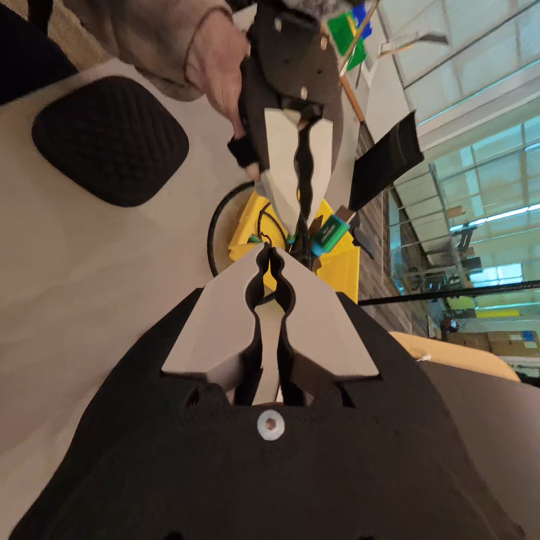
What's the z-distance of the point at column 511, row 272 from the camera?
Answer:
182.2 in.
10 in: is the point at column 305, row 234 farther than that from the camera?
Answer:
No.
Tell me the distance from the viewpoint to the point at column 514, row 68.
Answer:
135.7 in.
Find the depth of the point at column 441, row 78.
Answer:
146.7 in.
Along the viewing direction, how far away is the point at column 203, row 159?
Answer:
15.7 in.
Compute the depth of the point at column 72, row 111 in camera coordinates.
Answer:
9.9 in.
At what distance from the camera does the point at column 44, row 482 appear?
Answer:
7.7 in.
